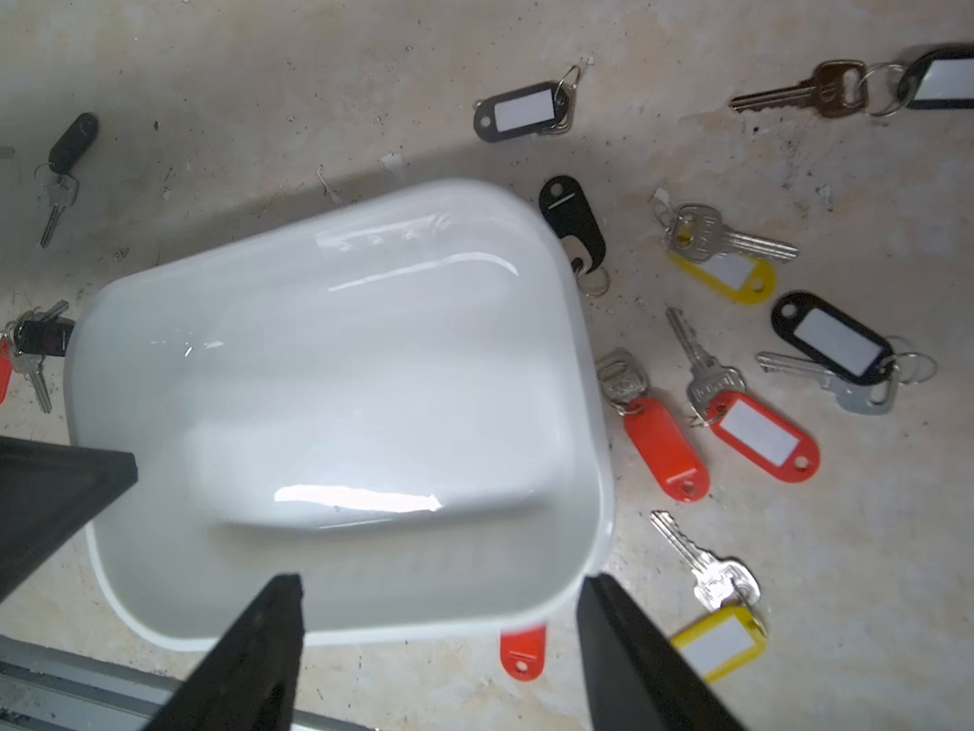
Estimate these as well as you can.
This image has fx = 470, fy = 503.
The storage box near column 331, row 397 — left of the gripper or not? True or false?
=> True.
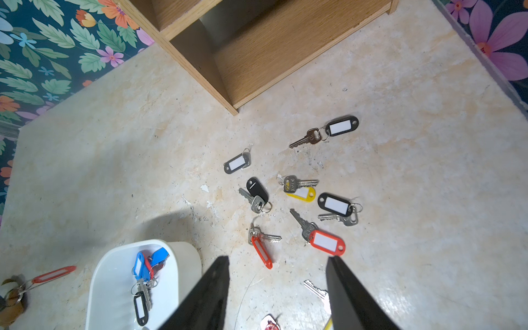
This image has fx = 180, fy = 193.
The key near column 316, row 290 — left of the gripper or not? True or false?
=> False.
